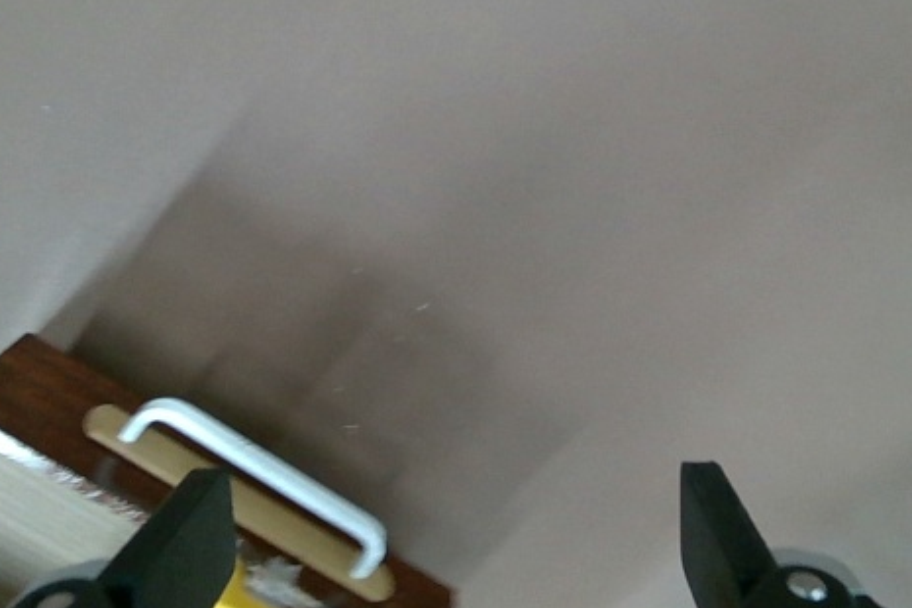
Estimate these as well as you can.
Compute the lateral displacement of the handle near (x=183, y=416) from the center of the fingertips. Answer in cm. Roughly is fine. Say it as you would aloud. seventeen centimetres left
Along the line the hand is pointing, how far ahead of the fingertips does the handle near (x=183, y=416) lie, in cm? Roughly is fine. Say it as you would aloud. twenty-five centimetres
